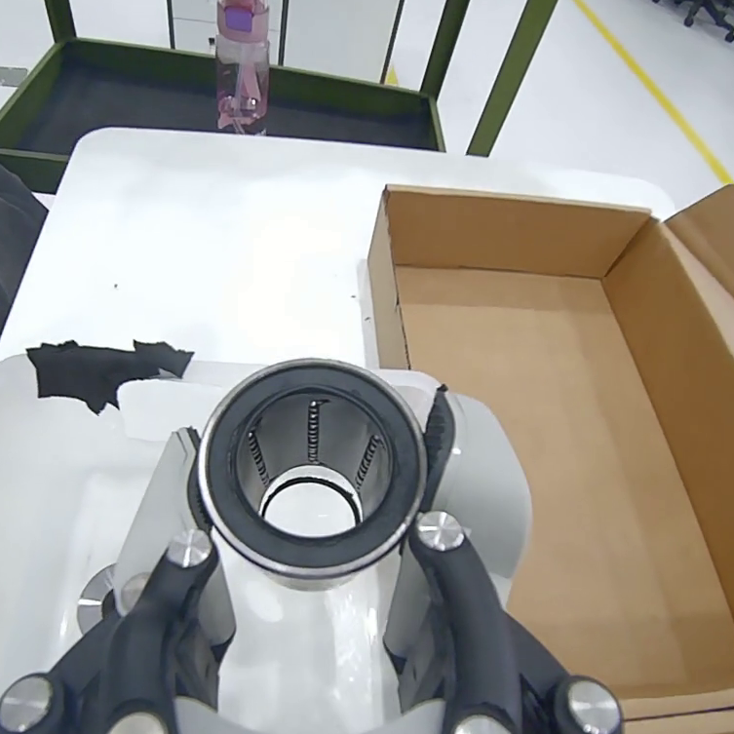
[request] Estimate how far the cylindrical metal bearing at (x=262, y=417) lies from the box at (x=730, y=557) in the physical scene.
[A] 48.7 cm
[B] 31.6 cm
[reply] [B]
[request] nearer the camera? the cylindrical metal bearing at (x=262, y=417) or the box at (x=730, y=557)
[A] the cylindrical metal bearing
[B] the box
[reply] [A]
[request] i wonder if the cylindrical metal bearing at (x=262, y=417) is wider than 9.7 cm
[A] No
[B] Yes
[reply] [A]
